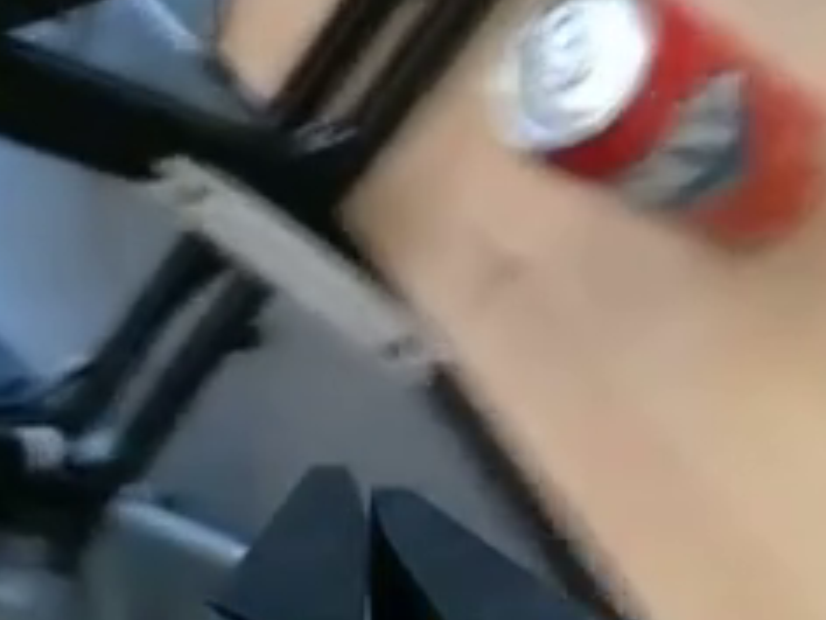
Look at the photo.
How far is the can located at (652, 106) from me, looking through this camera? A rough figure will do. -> 13 inches
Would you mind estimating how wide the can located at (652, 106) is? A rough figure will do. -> 2 inches
